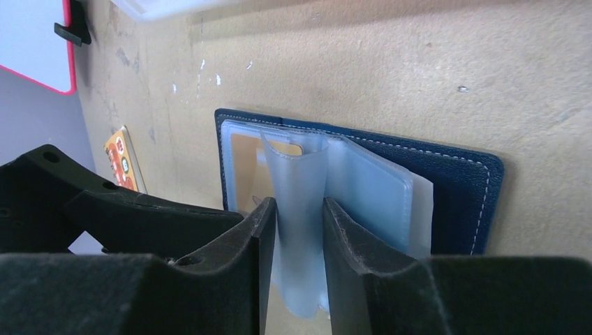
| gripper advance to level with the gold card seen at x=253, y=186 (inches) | 0.8 |
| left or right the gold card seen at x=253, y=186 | left |
